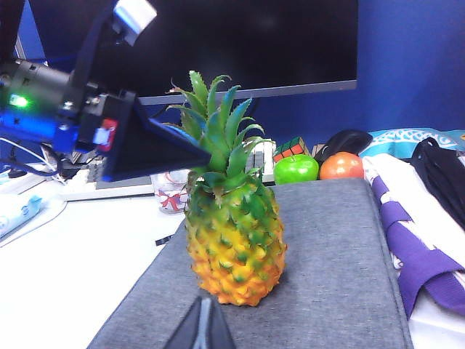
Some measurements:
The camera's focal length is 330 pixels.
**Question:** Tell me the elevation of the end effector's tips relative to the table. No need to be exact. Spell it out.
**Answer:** Nineteen centimetres

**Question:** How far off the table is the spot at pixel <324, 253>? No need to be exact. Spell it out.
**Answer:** Three centimetres

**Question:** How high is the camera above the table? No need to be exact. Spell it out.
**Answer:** Twenty-six centimetres

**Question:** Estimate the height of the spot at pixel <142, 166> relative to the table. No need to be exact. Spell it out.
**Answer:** Nineteen centimetres

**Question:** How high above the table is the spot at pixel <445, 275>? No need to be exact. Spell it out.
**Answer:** Three centimetres

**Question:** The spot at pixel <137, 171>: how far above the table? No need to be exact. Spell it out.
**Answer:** Eighteen centimetres

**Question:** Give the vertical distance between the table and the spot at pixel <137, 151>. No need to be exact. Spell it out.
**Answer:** Twenty centimetres

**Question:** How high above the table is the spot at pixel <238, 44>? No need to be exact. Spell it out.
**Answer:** Twenty-five centimetres

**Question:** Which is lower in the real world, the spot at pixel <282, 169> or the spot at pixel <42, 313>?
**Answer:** The spot at pixel <42, 313>

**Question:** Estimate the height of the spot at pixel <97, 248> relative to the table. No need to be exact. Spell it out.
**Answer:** Zero centimetres

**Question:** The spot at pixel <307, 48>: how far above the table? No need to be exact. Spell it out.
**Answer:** Twenty-three centimetres

